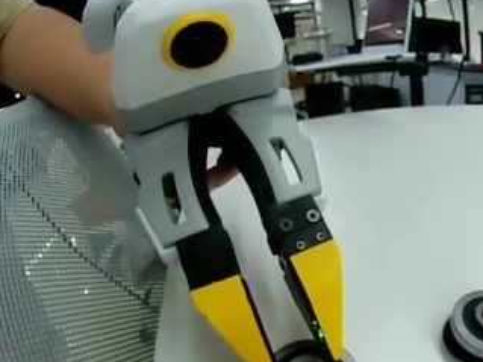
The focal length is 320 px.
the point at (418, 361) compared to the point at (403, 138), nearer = the point at (418, 361)
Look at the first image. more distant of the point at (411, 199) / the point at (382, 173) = the point at (382, 173)
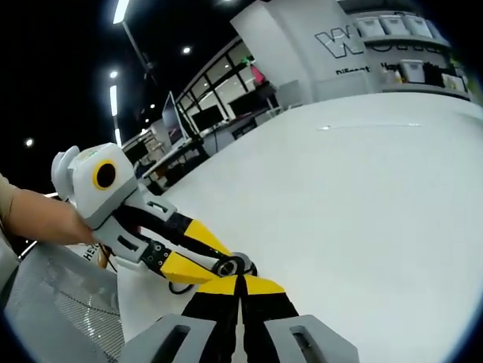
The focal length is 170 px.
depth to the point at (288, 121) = 67 cm
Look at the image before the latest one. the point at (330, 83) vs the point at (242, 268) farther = the point at (330, 83)
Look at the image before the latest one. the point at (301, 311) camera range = 12 cm
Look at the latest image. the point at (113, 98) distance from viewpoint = 192 cm
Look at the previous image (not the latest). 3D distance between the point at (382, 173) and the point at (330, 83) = 280 cm
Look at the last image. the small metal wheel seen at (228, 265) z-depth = 13 cm
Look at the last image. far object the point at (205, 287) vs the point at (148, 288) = the point at (148, 288)
